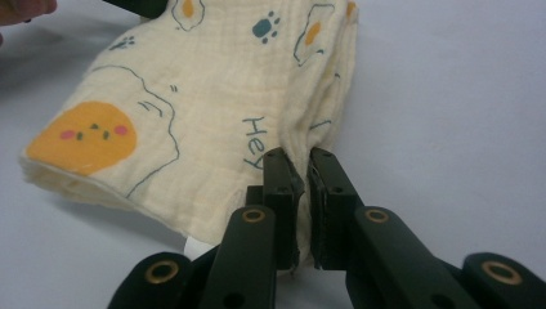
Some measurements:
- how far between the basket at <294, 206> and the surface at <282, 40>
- No basket in view.
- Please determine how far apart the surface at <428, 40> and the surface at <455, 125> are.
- 5.5 cm.
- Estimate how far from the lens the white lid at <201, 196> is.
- No white lid in this image.
